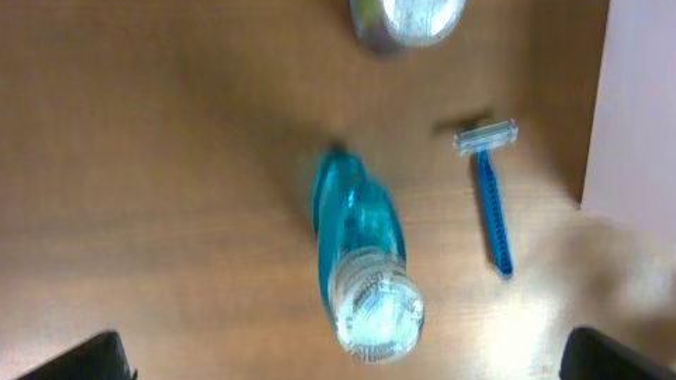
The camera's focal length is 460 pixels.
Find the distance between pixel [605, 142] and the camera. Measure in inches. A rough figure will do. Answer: around 12 inches
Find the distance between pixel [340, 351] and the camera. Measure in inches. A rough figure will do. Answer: around 14 inches
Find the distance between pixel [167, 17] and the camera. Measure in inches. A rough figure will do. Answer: around 12 inches
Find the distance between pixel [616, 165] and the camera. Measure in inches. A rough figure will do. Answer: around 12 inches
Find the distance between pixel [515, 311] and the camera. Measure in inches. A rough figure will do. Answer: around 14 inches
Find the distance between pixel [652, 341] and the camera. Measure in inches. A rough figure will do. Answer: around 15 inches
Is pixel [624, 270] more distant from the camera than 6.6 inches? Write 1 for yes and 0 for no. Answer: 1
